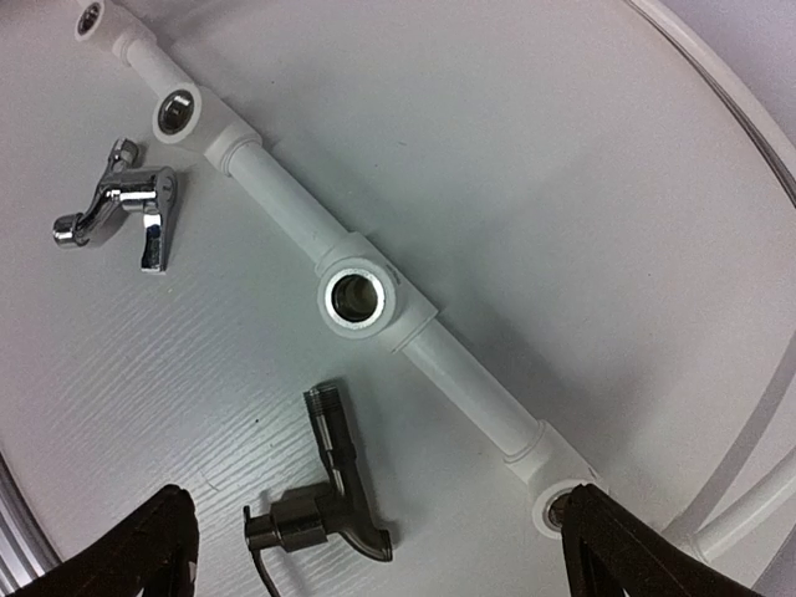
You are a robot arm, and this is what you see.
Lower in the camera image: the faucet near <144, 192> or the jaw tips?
the jaw tips
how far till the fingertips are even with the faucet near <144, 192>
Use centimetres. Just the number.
17.4
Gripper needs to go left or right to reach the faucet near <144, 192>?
left
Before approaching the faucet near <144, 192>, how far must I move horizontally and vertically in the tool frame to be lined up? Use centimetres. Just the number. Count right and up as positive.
-15.2, 4.4
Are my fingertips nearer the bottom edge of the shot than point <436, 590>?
no
